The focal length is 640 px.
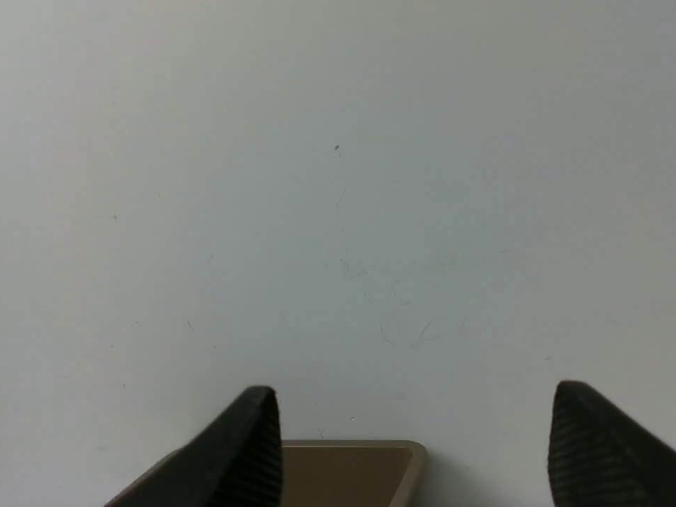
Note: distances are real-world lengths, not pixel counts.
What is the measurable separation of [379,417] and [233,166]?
31.0 centimetres

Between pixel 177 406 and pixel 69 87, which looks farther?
pixel 177 406

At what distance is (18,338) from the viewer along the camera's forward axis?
0.825m

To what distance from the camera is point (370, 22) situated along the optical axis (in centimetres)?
59.7

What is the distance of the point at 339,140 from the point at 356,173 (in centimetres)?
3.6

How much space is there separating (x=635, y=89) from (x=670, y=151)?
0.202 feet

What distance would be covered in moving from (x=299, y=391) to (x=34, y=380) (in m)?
0.352

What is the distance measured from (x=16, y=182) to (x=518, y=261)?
0.571 m

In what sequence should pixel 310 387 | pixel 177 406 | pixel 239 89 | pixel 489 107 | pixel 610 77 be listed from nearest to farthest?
1. pixel 610 77
2. pixel 489 107
3. pixel 239 89
4. pixel 310 387
5. pixel 177 406

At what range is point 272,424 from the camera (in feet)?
0.372

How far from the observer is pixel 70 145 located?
2.412 ft

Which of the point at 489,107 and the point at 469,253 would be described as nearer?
the point at 489,107

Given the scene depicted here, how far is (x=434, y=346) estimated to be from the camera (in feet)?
2.139

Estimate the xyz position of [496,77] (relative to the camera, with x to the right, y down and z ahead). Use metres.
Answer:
(0.143, -0.159, 0.571)

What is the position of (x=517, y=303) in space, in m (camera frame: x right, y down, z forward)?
(0.175, 0.049, 0.612)

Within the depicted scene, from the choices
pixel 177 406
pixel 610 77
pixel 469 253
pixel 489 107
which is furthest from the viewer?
pixel 177 406

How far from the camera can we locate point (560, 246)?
585mm

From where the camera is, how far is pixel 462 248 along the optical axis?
618 millimetres

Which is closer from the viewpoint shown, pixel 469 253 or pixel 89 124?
pixel 469 253

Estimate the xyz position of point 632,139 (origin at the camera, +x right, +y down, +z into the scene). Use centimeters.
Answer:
(25.8, -10.0, 54.4)

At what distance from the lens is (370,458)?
67.1 centimetres

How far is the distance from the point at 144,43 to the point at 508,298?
1.476 feet

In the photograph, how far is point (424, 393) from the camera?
2.191 ft
